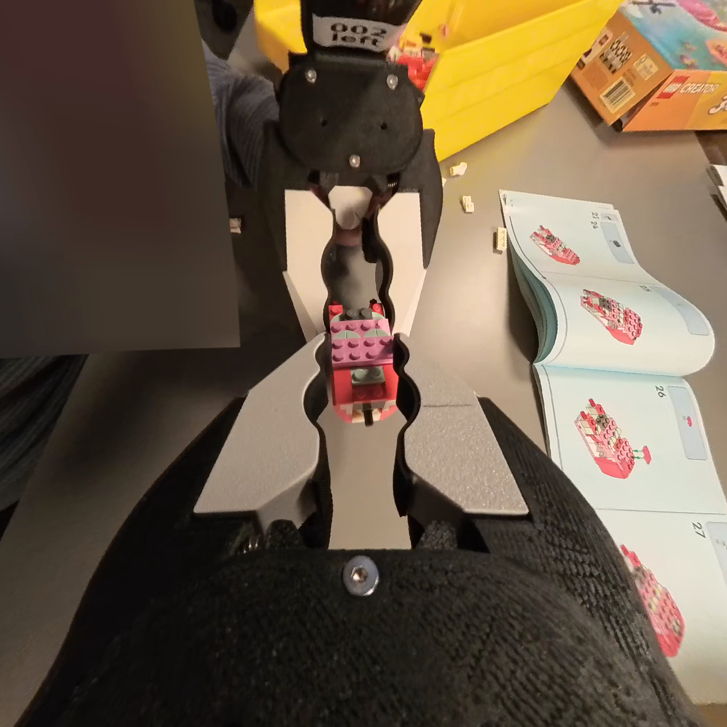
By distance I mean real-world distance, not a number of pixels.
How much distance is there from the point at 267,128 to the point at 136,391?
0.568ft

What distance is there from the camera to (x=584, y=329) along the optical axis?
8.50 inches

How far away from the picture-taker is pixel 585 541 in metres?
0.058

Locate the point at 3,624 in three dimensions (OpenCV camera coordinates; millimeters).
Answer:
(-175, 127, 148)

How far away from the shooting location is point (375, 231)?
0.167 m

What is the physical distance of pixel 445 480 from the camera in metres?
0.070

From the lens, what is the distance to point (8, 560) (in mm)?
158

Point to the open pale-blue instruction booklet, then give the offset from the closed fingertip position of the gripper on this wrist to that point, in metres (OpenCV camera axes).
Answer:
[613,354], offset (0.183, 0.007, 0.070)

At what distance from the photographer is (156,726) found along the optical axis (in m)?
0.037

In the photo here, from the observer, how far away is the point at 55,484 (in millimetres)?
172

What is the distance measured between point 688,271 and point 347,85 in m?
0.356

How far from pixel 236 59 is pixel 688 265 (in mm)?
520

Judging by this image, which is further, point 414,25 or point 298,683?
point 414,25

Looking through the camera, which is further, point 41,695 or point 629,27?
point 629,27

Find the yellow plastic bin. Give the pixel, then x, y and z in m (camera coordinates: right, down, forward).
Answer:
(492, 70), at (0.104, -0.237, 0.247)

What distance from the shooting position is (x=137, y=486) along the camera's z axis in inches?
6.97

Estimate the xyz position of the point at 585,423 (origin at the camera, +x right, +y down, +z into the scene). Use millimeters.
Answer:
(161, 44, 221)

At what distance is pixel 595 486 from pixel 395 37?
277mm

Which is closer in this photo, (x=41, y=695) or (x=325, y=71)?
(x=41, y=695)
